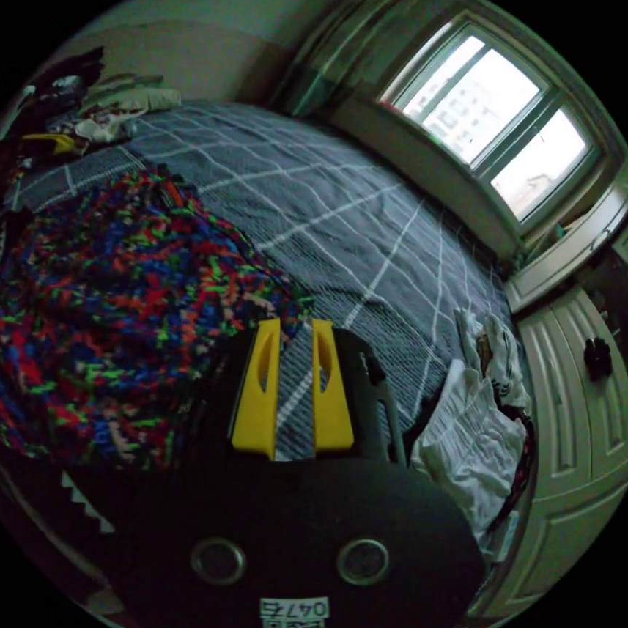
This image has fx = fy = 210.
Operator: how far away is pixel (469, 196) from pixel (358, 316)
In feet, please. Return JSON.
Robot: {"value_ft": 6.9}
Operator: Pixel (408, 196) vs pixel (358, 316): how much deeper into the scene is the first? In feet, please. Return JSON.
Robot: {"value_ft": 2.9}
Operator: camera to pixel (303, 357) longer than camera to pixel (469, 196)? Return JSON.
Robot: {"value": false}
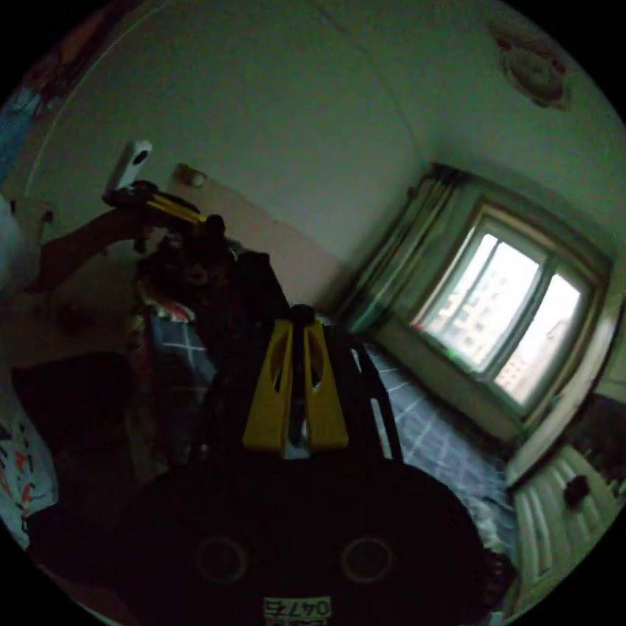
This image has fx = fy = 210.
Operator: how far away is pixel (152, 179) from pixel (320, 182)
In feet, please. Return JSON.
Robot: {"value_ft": 5.1}
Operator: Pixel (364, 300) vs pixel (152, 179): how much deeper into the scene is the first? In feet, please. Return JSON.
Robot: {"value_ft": 5.0}
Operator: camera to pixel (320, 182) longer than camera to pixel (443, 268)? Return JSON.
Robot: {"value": false}
